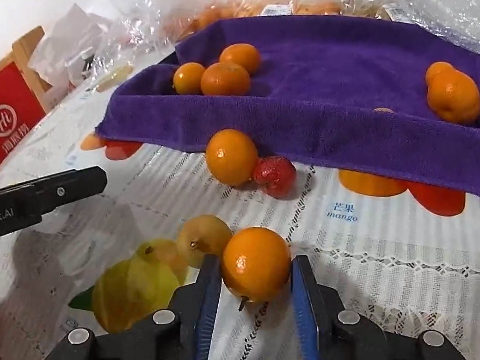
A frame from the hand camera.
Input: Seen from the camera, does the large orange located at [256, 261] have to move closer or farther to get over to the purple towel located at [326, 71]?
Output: Farther.
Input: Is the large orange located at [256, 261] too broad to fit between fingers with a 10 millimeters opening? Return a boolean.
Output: True
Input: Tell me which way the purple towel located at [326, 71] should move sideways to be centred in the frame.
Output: Left.
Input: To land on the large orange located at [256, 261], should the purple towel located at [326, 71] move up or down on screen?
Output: Down.
